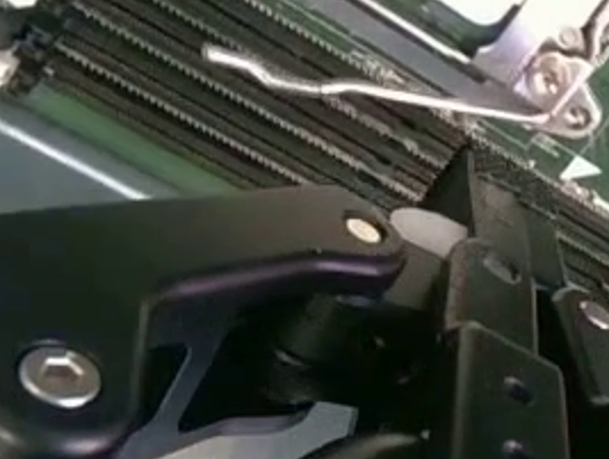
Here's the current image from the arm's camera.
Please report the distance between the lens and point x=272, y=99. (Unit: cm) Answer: 19.2
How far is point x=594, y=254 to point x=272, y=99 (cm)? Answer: 8.1
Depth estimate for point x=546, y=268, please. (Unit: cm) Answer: 13.5
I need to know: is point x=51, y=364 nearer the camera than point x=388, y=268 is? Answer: yes
